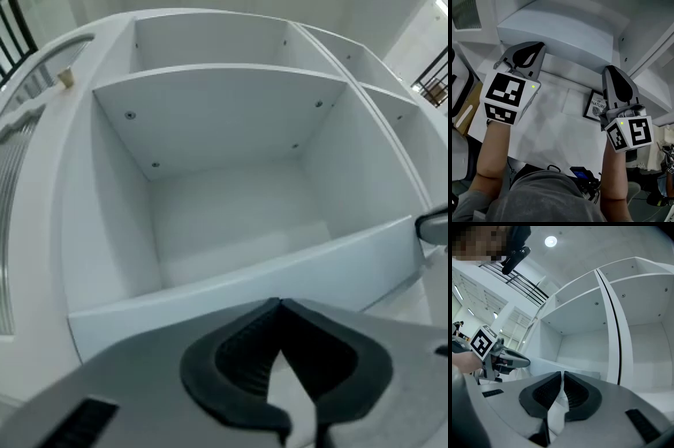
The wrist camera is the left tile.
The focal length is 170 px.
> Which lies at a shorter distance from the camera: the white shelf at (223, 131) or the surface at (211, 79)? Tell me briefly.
The surface at (211, 79), I think.
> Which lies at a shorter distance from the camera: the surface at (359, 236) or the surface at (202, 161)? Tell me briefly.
The surface at (359, 236), I think.
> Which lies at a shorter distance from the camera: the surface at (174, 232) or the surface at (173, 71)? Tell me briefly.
The surface at (173, 71), I think.
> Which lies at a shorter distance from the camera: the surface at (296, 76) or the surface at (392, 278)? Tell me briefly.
The surface at (392, 278), I think.
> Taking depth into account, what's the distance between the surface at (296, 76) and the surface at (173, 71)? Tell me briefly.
~17 cm
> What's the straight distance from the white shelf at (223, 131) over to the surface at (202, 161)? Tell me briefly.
9 cm
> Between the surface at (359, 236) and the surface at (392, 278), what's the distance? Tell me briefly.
roughly 6 cm
